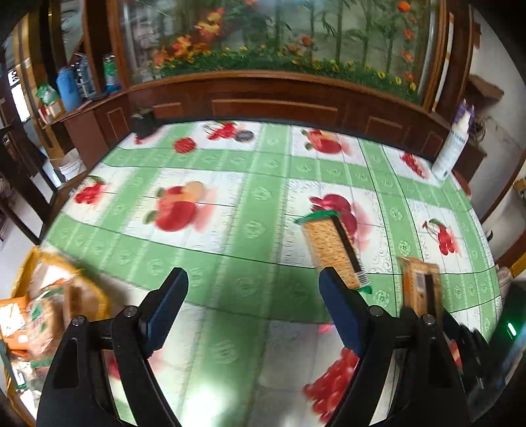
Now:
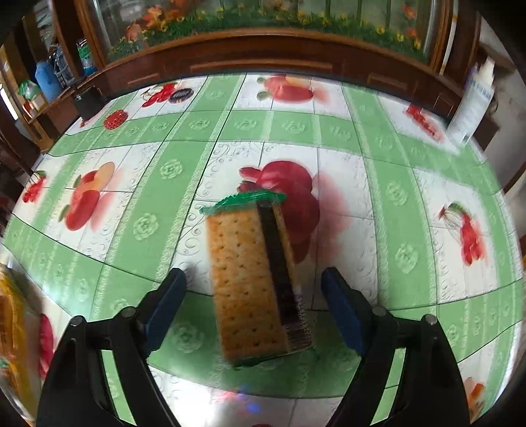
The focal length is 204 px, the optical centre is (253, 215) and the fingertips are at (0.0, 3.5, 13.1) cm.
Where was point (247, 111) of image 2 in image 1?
[302, 158]
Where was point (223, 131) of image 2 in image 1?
[291, 172]
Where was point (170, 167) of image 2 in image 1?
[260, 192]
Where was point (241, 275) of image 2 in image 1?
[331, 251]
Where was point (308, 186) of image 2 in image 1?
[349, 209]
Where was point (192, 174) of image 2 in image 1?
[279, 199]
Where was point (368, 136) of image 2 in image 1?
[377, 178]
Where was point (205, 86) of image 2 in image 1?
[263, 132]
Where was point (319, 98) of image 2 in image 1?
[345, 150]
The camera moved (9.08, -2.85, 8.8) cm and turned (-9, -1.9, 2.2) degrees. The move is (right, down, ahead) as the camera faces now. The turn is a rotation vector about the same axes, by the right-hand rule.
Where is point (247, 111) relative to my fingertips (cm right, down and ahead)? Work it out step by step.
In image 1: (302, 158)
Lens distortion: too large to triangulate
Estimated depth ≈ 20.2 cm
Right of the camera ≈ -0.6 cm
Down from the camera ≈ -11.5 cm
From the fingertips = (right, down, depth) - fingertips = (-0.6, -11.5, 20.2) - (0.0, 3.5, 13.1) = (-0.6, -15.0, 7.1) cm
Between the fingers? no
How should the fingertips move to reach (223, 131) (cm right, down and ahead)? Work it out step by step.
In image 1: (291, 172)
Lens distortion: small
With the camera's turn undone = (291, 172) rotated by (9, 1.9, -2.2) degrees = (298, 135)
Shift in x = 298 - 223 = 75 px
Pixels from centre = 298 - 253 = 45 px
Depth = (focal length · move right - pixels from centre · move ahead) / shift = (204 · 9.08 - 45 · 8.8) / 75 = (1852.32 - 396) / 75 = 1456.32 / 75 = 19.4 cm
Right of the camera ≈ -3.0 cm
Down from the camera ≈ -8.5 cm
From the fingertips = (right, down, depth) - fingertips = (-3.0, -8.5, 19.4) - (0.0, 3.5, 13.1) = (-3.0, -12.0, 6.3) cm
Between the fingers? no
